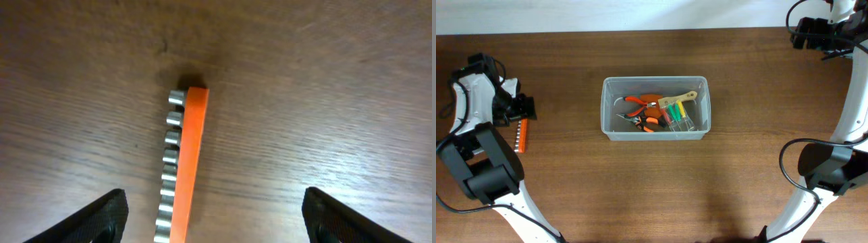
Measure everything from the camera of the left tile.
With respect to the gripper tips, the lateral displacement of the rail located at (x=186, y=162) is 1.6cm left.
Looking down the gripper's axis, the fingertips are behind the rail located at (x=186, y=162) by 3.0cm.
